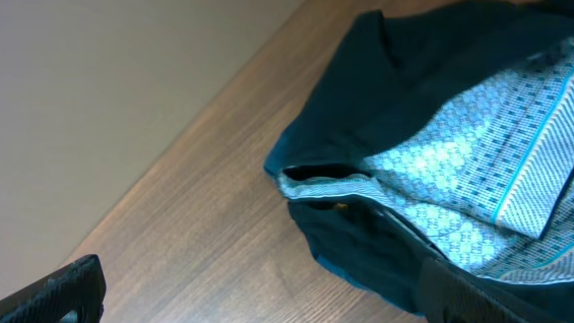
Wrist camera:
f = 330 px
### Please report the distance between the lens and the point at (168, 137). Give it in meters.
Somewhere near 0.549 meters.

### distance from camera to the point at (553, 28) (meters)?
The depth is 0.174 meters.

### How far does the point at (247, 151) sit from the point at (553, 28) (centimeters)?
It comes to 35.9 centimeters.

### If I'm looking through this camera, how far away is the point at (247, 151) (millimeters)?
Depth: 471 millimeters.

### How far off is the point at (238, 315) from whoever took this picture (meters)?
I'd estimate 0.383 meters.

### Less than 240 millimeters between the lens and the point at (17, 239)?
nope

